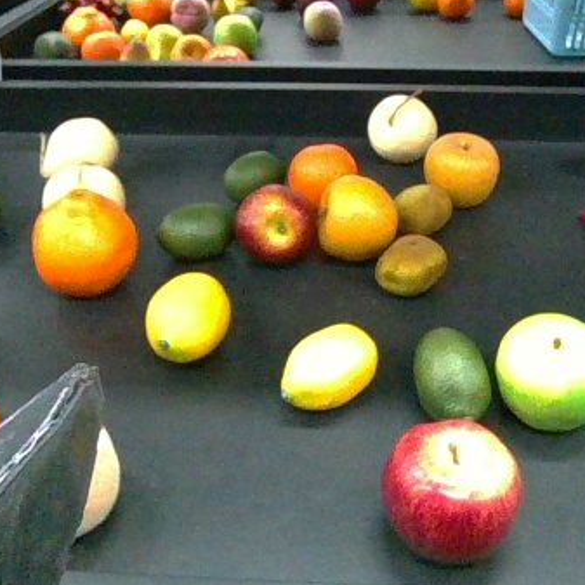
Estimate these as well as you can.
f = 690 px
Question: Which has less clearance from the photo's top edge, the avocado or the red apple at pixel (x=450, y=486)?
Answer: the avocado

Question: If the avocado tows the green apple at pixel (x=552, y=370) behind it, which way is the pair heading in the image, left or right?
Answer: left

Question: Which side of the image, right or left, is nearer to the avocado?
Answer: right

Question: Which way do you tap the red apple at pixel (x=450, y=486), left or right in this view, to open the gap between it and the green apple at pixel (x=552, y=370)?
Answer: left

